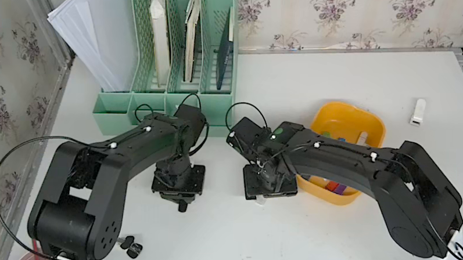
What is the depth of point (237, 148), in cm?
79.0
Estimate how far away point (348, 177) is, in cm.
59.8
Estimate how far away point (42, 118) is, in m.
1.143
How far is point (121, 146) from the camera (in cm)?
58.0
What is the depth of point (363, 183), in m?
0.570
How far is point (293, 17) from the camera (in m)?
1.189
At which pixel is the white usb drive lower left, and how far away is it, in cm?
(176, 249), 89.8 cm
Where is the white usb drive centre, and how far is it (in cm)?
(248, 210), 92.4 cm
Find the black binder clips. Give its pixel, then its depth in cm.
(134, 251), 85.7 cm
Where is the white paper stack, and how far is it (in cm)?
(99, 21), 96.5 cm
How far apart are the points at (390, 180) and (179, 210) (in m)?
0.534
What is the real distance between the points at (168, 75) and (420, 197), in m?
0.683
